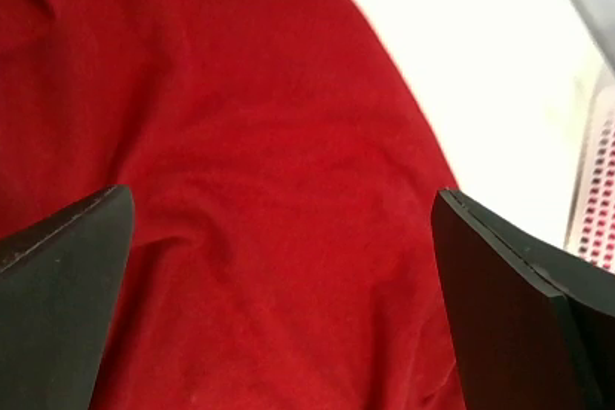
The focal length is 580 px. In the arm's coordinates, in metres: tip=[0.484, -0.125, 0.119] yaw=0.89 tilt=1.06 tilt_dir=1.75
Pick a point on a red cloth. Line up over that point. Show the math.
Red cloth: pixel (77, 9)
Where the gripper would land: (100, 155)
Error right in the picture ≈ -0.002 m
Error up in the picture ≈ 0.051 m
Picture right, in the arm's axes = (cos(yaw), sin(yaw)) = (cos(0.89), sin(0.89)) = (0.629, 0.777)
Picture up, in the arm's axes = (-sin(yaw), cos(yaw)) = (-0.777, 0.629)
Move = error right · picture right + error up · picture up = -0.002 · (0.629, 0.777) + 0.051 · (-0.777, 0.629) = (-0.041, 0.031) m
Goal = tip + move = (0.484, -0.125) + (-0.041, 0.031) = (0.443, -0.094) m
Length of the move = √((-0.041)² + 0.031²) = 0.051 m
Lined up already (within 0.02 m)? 0.051 ≥ 0.02, so no
